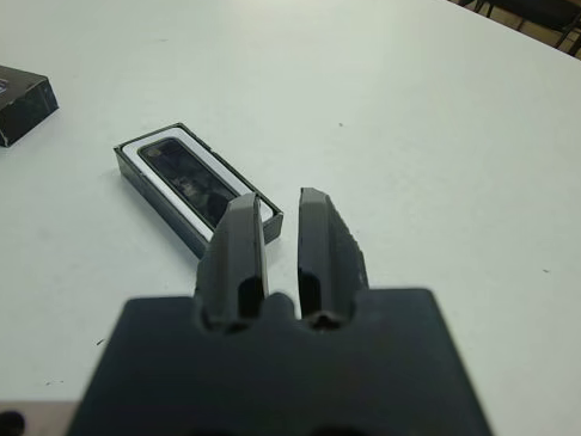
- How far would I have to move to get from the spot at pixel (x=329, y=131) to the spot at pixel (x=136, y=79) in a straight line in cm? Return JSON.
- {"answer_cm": 17.7}
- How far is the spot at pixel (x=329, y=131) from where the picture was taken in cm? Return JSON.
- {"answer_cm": 29.7}
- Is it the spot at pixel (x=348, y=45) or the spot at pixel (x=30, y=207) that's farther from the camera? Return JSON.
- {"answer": "spot at pixel (x=348, y=45)"}
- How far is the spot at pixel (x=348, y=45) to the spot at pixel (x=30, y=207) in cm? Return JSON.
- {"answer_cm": 35.9}
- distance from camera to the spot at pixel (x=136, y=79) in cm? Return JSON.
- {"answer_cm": 31.1}
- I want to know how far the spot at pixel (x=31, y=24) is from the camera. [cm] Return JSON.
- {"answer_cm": 35.3}
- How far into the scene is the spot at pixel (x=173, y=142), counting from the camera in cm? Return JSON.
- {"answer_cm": 23.1}
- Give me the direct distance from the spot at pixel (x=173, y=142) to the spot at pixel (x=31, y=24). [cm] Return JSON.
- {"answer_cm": 27.0}
